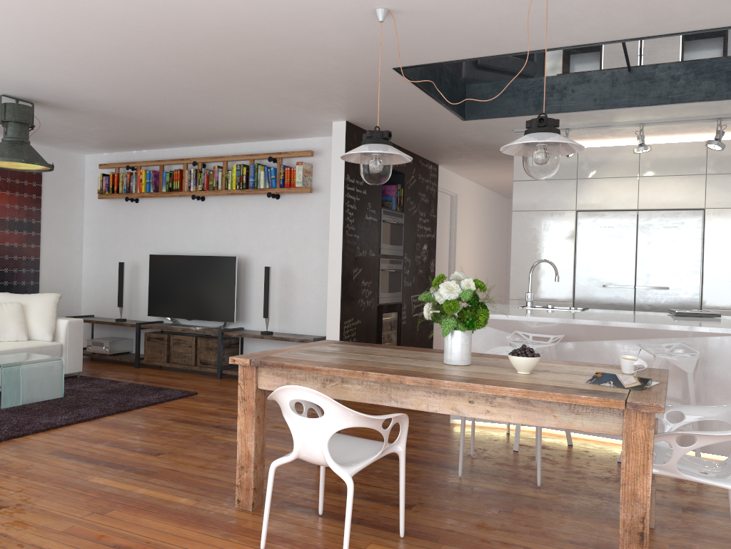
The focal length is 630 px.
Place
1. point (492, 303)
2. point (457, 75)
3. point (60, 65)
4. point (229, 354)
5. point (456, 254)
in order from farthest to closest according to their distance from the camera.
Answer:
1. point (456, 254)
2. point (229, 354)
3. point (457, 75)
4. point (60, 65)
5. point (492, 303)

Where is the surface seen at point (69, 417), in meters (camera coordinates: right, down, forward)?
(-2.17, 1.05, 4.65)

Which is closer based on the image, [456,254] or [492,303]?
[492,303]

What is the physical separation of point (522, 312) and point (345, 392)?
2351 millimetres

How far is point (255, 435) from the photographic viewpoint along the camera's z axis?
3039mm

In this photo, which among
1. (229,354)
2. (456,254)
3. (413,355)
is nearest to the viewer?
(413,355)

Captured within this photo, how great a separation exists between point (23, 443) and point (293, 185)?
341cm

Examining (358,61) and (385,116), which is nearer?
(358,61)

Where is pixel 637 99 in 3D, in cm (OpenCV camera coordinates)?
(211, -135, 491)

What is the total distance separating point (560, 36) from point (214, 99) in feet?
9.18

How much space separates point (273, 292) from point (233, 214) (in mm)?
1008

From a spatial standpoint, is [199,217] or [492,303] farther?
[199,217]

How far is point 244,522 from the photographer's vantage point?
9.50ft

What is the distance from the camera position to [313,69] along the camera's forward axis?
426cm

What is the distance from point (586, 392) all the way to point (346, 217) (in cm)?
363

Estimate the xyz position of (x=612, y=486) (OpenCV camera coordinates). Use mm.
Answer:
(1389, 1189, 3555)

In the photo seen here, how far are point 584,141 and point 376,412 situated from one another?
3367 mm

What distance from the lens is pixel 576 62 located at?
485cm

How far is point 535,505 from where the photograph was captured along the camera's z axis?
322 centimetres

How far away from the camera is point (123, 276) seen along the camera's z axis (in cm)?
732

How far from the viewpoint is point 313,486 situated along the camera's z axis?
3.41 meters

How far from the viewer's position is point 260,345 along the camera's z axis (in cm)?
675

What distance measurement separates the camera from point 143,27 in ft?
11.8
